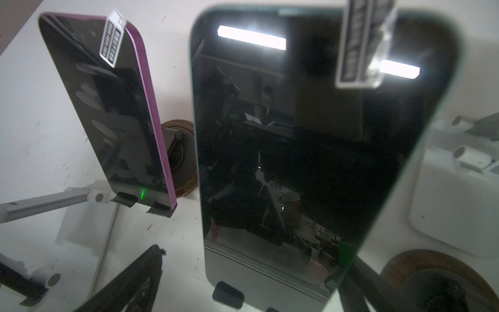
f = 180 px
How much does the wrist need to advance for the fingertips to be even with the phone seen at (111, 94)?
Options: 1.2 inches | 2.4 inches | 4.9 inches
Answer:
2.4 inches
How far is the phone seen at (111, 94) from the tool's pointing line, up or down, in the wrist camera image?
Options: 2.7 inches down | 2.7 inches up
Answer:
2.7 inches up
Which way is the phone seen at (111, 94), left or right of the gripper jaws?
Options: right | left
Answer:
left
